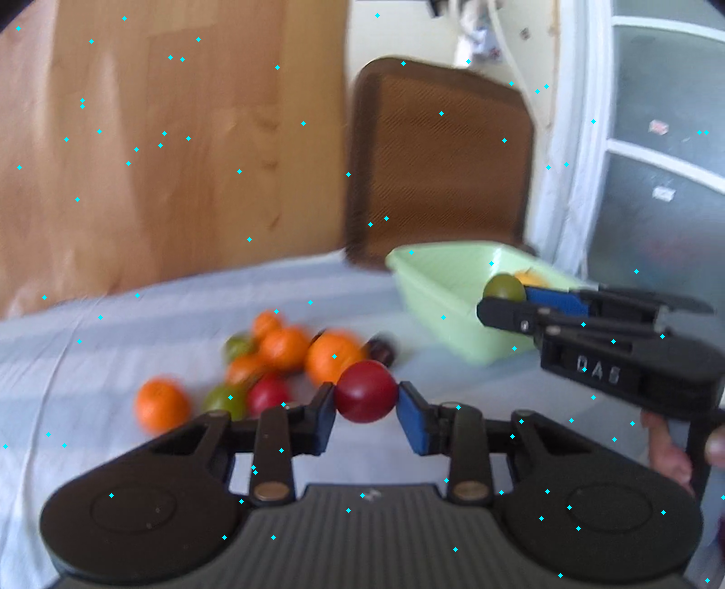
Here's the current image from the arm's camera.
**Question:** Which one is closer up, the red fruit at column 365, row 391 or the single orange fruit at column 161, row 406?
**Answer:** It's the red fruit.

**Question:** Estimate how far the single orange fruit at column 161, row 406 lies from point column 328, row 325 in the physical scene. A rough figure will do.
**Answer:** I get 17 centimeters.

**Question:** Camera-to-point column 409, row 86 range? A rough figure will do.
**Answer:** It's 39 centimeters away.

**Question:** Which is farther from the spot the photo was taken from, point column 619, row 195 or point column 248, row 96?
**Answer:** The more distant is point column 619, row 195.

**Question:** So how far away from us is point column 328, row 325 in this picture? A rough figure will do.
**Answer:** Roughly 32 centimeters from the viewpoint.

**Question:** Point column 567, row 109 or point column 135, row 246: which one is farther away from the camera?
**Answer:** Point column 567, row 109 sits farther back.

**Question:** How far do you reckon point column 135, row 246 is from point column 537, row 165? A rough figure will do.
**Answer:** That's roughly 72 centimeters.

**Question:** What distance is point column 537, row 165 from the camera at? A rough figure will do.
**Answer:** Close to 58 centimeters.

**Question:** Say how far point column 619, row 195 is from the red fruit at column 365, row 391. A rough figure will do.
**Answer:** I get 62 centimeters.

